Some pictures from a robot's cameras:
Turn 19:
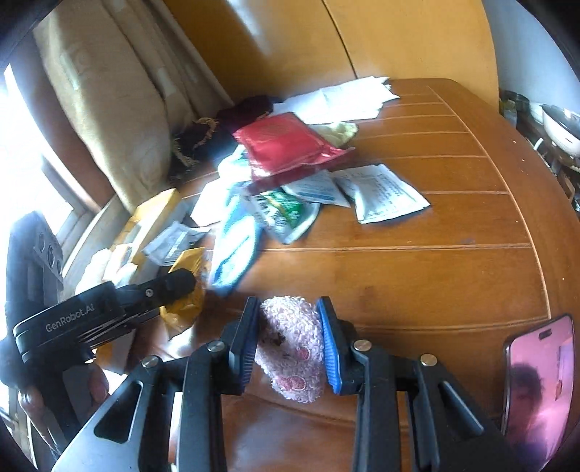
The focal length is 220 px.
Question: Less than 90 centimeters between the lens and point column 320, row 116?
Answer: Yes.

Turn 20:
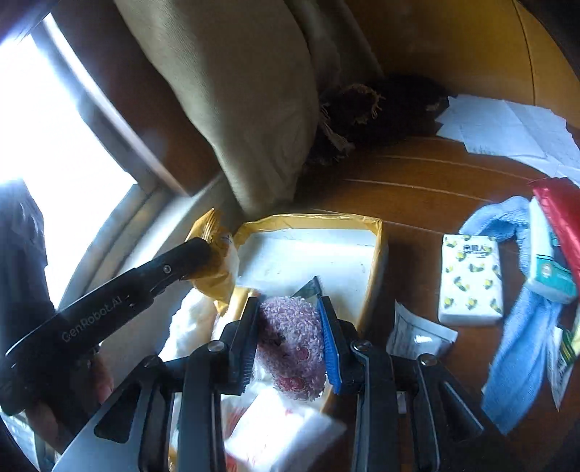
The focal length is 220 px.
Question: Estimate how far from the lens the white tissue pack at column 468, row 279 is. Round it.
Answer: Approximately 13 centimeters.

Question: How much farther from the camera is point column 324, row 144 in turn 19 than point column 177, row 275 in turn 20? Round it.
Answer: 4 centimeters.

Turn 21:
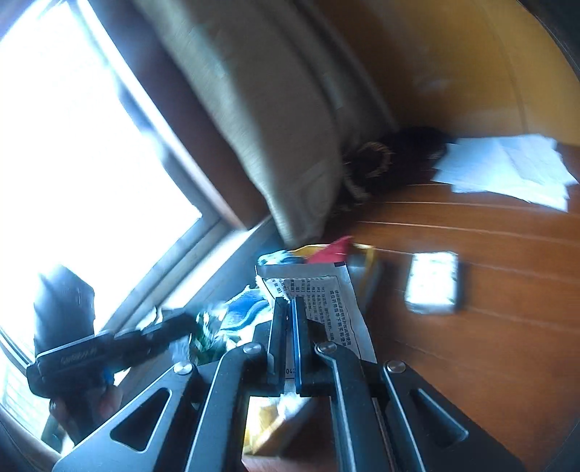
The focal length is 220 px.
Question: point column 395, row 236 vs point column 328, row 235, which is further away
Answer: Point column 328, row 235.

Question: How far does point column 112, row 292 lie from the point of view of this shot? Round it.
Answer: Approximately 40 centimeters.

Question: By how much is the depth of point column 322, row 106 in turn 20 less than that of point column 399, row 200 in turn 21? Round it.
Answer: 8 centimeters.

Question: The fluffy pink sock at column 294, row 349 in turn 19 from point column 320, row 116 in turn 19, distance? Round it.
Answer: Approximately 42 centimeters.

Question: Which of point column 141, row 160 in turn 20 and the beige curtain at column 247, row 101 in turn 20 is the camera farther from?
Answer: Point column 141, row 160 in turn 20.

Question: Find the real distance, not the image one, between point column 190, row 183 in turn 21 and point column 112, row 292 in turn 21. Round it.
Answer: Approximately 32 centimeters.

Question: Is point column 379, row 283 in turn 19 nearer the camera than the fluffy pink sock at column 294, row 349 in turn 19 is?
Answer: No.

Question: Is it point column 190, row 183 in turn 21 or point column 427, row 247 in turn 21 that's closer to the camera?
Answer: Point column 427, row 247 in turn 21.

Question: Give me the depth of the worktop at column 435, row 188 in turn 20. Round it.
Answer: Approximately 22 centimeters.

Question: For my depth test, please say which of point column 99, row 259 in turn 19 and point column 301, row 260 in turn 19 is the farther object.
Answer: Point column 99, row 259 in turn 19.

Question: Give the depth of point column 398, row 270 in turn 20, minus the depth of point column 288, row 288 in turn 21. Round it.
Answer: 4 centimeters.

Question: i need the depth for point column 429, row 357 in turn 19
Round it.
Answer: Approximately 7 centimeters.

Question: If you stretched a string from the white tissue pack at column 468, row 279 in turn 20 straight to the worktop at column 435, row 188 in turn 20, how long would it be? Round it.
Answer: Approximately 14 centimeters.

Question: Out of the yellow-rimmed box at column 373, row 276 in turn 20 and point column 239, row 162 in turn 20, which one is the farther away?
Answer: Point column 239, row 162 in turn 20.

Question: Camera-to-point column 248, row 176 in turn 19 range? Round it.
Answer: Approximately 23 centimeters.

